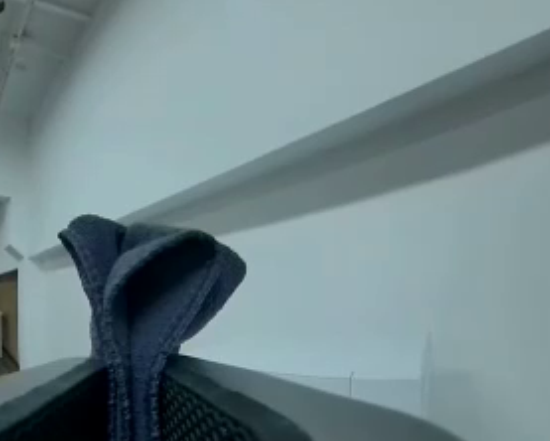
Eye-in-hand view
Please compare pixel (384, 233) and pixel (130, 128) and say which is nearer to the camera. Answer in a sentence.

That's pixel (384, 233).

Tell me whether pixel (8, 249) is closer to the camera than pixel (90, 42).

no

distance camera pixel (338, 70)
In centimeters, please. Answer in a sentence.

I'd estimate 73 centimeters.

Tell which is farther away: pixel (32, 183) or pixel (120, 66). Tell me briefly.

Pixel (32, 183), by depth.

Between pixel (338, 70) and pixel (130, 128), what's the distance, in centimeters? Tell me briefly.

About 96 centimeters.

